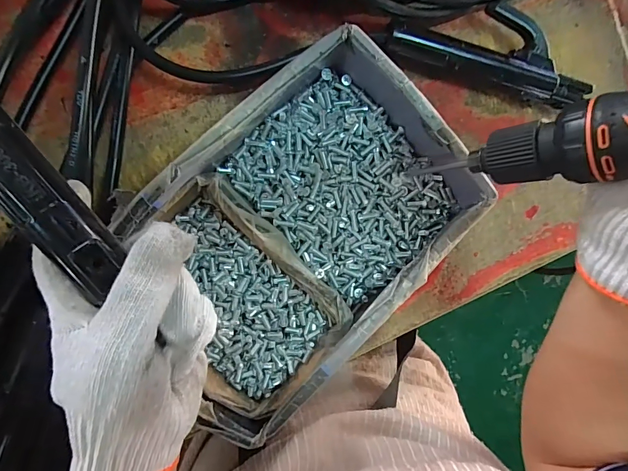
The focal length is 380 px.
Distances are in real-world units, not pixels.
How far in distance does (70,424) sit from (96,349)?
44mm

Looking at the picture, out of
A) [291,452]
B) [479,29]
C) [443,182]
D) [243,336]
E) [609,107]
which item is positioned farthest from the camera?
[479,29]

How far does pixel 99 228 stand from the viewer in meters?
0.204

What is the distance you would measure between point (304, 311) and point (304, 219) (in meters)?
0.070

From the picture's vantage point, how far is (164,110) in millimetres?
296

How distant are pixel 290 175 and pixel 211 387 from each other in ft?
0.539

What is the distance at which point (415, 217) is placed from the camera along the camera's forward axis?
30.6 cm

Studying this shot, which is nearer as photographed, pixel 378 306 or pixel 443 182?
pixel 378 306

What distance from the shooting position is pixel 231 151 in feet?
0.933

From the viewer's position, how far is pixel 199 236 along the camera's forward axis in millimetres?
277

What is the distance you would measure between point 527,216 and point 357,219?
177 millimetres

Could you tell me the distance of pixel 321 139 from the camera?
297mm

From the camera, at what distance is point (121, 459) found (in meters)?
0.191

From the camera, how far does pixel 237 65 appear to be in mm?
307

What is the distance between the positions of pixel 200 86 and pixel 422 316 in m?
0.269

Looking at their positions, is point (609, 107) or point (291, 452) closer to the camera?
point (609, 107)

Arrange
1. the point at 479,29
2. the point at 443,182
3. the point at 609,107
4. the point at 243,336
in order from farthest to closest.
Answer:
the point at 479,29 > the point at 443,182 > the point at 243,336 > the point at 609,107

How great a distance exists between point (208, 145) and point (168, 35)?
0.118 metres

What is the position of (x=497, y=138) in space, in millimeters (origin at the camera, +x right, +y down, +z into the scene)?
(102, -54, 211)

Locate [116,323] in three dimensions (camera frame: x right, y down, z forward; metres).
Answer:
(-0.095, 0.042, 0.183)

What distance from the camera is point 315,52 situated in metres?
0.255

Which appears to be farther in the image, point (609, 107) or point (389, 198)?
point (389, 198)

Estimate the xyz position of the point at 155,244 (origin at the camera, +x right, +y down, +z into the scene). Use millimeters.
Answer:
(-80, 4, 191)
